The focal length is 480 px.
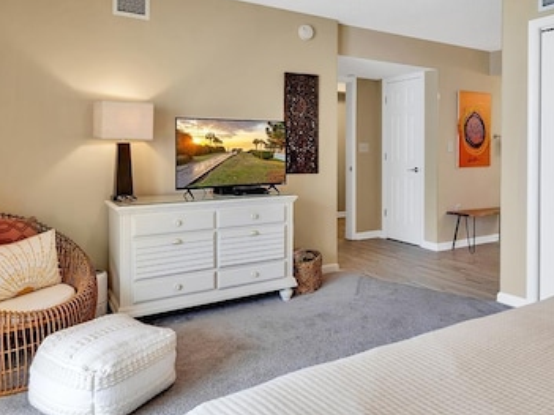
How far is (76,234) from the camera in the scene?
11.6 feet

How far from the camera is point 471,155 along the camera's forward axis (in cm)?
584

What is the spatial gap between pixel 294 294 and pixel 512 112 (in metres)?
2.24

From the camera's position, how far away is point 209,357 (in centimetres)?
287

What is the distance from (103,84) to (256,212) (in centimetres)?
145

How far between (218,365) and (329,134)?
8.14 ft

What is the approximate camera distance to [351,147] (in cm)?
626

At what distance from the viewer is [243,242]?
368 cm

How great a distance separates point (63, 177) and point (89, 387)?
1.76 m

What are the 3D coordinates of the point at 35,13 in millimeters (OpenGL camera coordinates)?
(-1609, 1312, -3241)

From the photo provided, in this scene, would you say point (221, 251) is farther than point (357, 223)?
No

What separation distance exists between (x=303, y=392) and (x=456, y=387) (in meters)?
0.34

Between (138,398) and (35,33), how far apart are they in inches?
96.4

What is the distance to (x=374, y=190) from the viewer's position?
650 cm

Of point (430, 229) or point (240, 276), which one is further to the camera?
point (430, 229)

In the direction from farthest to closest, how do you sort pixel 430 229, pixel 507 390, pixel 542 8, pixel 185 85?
pixel 430 229, pixel 185 85, pixel 542 8, pixel 507 390

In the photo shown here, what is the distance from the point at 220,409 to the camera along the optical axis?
103 centimetres

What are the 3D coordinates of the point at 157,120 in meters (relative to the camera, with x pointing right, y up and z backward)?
(-0.92, 0.68, -3.75)

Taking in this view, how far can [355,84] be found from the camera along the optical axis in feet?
20.0

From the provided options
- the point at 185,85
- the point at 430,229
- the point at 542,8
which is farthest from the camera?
the point at 430,229

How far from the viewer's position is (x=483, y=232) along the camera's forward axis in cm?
596

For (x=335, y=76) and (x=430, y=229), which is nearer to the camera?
(x=335, y=76)

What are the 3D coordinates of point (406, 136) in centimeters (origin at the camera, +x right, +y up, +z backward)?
(167, 92, -598)
